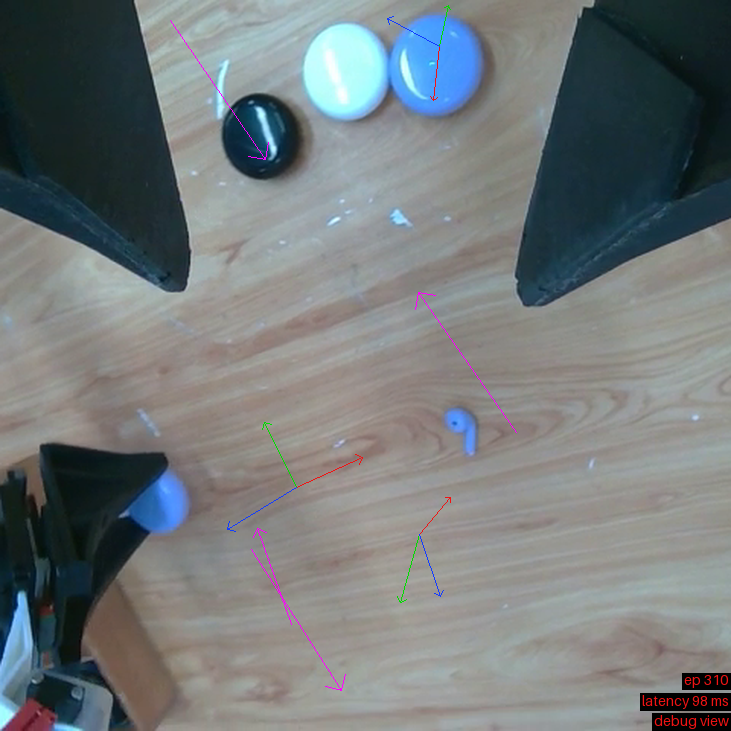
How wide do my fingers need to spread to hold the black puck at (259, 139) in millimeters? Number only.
48
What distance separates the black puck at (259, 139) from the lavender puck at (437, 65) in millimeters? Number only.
110
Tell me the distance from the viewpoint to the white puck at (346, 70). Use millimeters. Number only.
323
